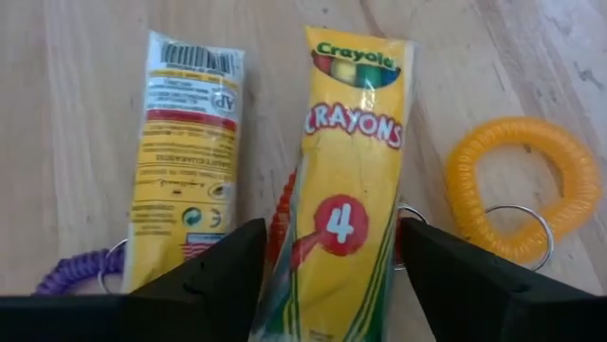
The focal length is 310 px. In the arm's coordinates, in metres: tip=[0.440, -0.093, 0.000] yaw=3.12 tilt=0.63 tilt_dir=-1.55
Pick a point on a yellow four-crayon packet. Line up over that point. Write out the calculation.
Yellow four-crayon packet: at (346, 180)
Spot straight below the gripper: (334, 228)
Error right in the image ~ 0.002 m
Error up in the image ~ 0.008 m
Image right, in the arm's axes = (cos(yaw), sin(yaw)) = (cos(3.12), sin(3.12)) = (-1.000, 0.022)
Image up, in the arm's axes = (-sin(yaw), cos(yaw)) = (-0.022, -1.000)
Move = error right * image right + error up * image up = 0.002 * (-1.000, 0.022) + 0.008 * (-0.022, -1.000) = (-0.002, -0.008) m
New position = tip + move = (0.440, -0.093) + (-0.002, -0.008) = (0.438, -0.101) m
Length of the move = sqrt((-0.002)**2 + (-0.008)**2) = 0.008 m
Lined up before moving (within 0.02 m)? 0.008 < 0.02, so yes
